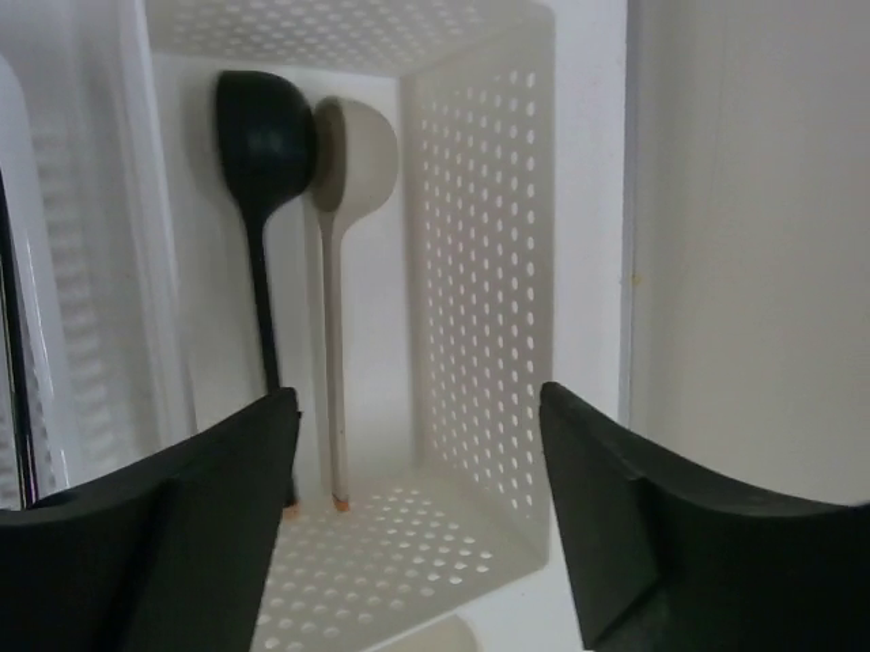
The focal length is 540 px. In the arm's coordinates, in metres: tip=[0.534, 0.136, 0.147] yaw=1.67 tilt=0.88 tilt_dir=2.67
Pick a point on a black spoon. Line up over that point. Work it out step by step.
Black spoon: at (260, 205)
Where the gripper would land: (293, 340)
Gap right in the image: about -0.014 m
Gap up in the image: about 0.058 m
Image right, in the arm's axes = (cos(yaw), sin(yaw)) = (cos(1.67), sin(1.67)) = (-0.099, 0.995)
Image up, in the arm's axes = (-sin(yaw), cos(yaw)) = (-0.995, -0.099)
Move = gap right * image right + gap up * image up = -0.014 * (-0.099, 0.995) + 0.058 * (-0.995, -0.099) = (-0.056, -0.020) m
Target = tip + move = (0.534, 0.136) + (-0.056, -0.020) = (0.478, 0.116) m
Length of the move = sqrt((-0.056)^2 + (-0.020)^2) = 0.059 m
Lined up before the move (within 0.02 m)? 0.059 >= 0.02, so no
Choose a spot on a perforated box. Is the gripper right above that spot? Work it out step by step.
Perforated box: at (475, 270)
Where the gripper would land: (293, 340)
Gap right in the image: about 0.058 m
Gap up in the image: about 0.030 m
Image right, in the arm's axes = (cos(yaw), sin(yaw)) = (cos(1.67), sin(1.67)) = (-0.099, 0.995)
Image up, in the arm's axes = (-sin(yaw), cos(yaw)) = (-0.995, -0.099)
Move = gap right * image right + gap up * image up = 0.058 * (-0.099, 0.995) + 0.030 * (-0.995, -0.099) = (-0.036, 0.055) m
Target = tip + move = (0.534, 0.136) + (-0.036, 0.055) = (0.498, 0.191) m
Length of the move = sqrt((-0.036)^2 + 0.055^2) = 0.066 m
Lined up (within 0.02 m)? 0.066 >= 0.02, so no
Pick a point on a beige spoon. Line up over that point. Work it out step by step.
Beige spoon: at (345, 162)
Where the gripper would land: (293, 340)
Gap right in the image: about 0.013 m
Gap up in the image: about 0.073 m
Image right, in the arm's axes = (cos(yaw), sin(yaw)) = (cos(1.67), sin(1.67)) = (-0.099, 0.995)
Image up, in the arm's axes = (-sin(yaw), cos(yaw)) = (-0.995, -0.099)
Move = gap right * image right + gap up * image up = 0.013 * (-0.099, 0.995) + 0.073 * (-0.995, -0.099) = (-0.074, 0.006) m
Target = tip + move = (0.534, 0.136) + (-0.074, 0.006) = (0.460, 0.142) m
Length of the move = sqrt((-0.074)^2 + 0.006^2) = 0.074 m
Lined up before the move (within 0.02 m)? 0.074 >= 0.02, so no
